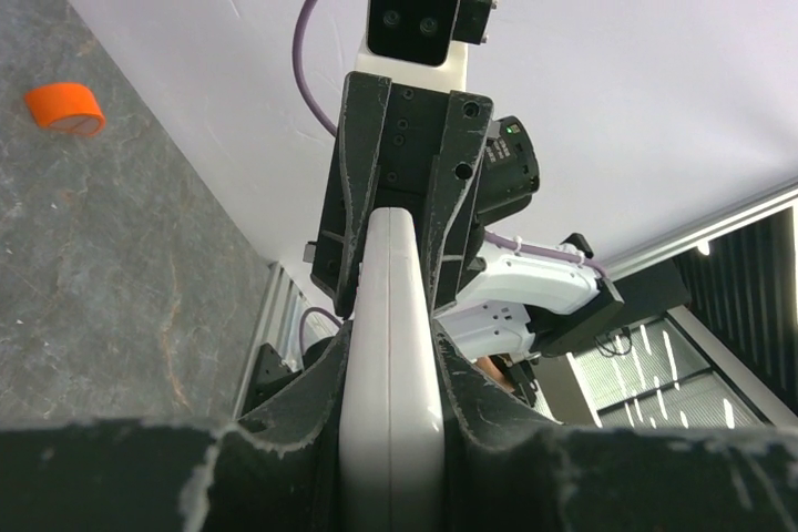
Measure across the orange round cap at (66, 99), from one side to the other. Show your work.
Actual span ≈ 4.5 cm
Opposite edges: (61, 129), (69, 83)
Span in pixels = √((69 − 61)² + (129 − 83)²) = 47 px
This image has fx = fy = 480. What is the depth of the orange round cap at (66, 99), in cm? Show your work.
Depth = focal length × actual span ÷ span in pixels = 480 × 4.5 ÷ 47 = 46.0 cm
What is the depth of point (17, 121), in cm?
41.7
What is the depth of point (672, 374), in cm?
438.8
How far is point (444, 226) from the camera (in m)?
0.191
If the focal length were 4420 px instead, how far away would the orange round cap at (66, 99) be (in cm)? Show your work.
Depth = focal length × actual span ÷ span in pixels = 4420 × 4.5 ÷ 47 = 423.2 cm
